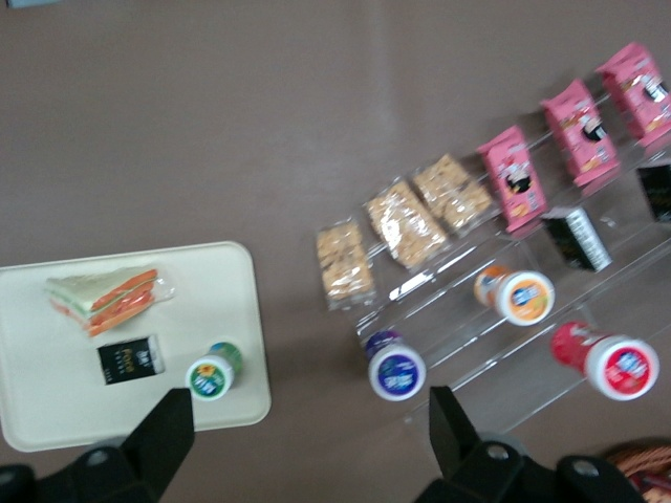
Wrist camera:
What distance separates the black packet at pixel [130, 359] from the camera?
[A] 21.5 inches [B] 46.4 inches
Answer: [A] 21.5 inches
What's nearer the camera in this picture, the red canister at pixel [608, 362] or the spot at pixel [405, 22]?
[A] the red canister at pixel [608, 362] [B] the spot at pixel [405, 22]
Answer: [A] the red canister at pixel [608, 362]
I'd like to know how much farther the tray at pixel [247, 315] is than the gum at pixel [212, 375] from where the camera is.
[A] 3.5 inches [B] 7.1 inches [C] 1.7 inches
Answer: [A] 3.5 inches
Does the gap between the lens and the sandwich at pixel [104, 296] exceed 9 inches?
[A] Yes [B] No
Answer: [A] Yes
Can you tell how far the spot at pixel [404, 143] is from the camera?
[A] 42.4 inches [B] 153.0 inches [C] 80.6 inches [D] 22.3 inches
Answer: [D] 22.3 inches
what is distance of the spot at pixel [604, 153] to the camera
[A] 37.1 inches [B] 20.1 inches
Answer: [B] 20.1 inches
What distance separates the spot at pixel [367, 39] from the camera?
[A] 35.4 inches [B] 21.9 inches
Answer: [B] 21.9 inches
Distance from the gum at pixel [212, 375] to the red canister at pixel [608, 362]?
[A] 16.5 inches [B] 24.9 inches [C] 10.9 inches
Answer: [A] 16.5 inches
